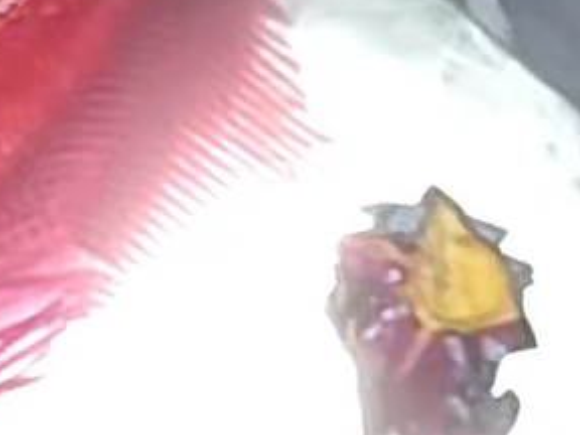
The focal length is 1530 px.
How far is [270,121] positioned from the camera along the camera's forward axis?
0.492m

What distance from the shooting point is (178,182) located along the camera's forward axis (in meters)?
0.491

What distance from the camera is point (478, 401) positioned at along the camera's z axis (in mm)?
459

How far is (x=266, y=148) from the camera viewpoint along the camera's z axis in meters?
0.491

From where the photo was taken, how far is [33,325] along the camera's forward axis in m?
0.474

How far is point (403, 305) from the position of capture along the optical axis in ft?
1.493

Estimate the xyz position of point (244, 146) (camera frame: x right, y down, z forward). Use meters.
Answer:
(-0.014, -0.023, 0.492)

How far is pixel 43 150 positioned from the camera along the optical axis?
0.442 m

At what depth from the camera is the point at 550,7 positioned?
2.267 feet

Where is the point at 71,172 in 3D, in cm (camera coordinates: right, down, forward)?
(-6.4, -1.3, 45.7)

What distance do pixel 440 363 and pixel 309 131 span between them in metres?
0.089

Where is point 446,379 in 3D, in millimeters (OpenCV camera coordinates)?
(47, 49, 456)

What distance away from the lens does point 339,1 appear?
0.499 meters
